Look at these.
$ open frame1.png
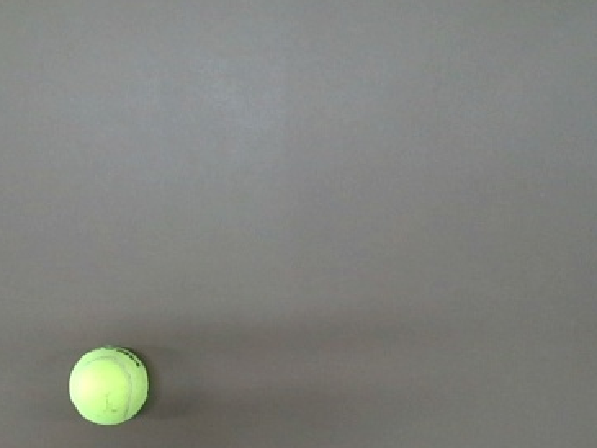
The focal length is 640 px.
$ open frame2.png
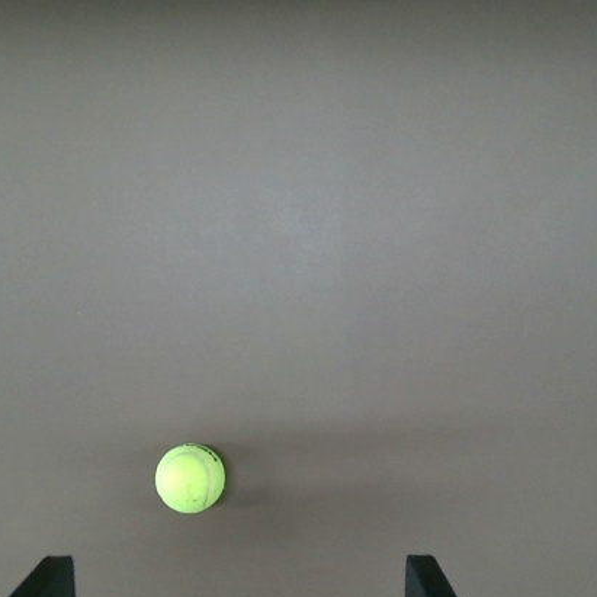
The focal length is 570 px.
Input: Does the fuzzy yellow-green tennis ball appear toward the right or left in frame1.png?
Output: left
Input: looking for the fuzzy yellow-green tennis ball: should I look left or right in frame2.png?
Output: left
